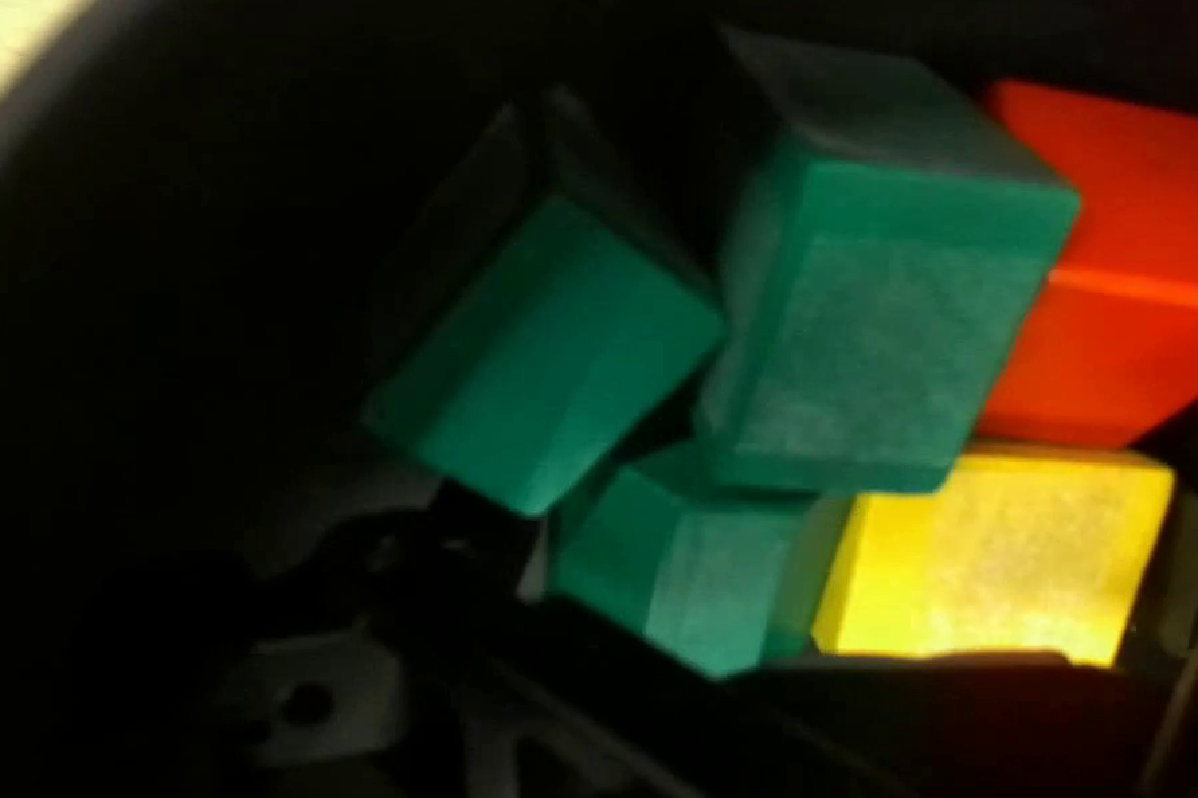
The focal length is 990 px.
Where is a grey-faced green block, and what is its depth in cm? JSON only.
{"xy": [693, 559], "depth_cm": 12.9}
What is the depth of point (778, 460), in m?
0.12
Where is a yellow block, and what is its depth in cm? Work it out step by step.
Location: (991, 566)
Opposite edges: (842, 543), (1147, 560)
Apparent size = √((1147 − 842)² + (560 − 543)²) = 305 px
Actual size ≈ 4.4 cm
Depth = focal length × actual size ÷ apparent size = 990 × 4.4 ÷ 305 = 14.3 cm
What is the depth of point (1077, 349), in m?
0.13
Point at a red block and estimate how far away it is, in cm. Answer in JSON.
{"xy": [1177, 297], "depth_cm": 11.9}
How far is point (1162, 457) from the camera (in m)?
0.14
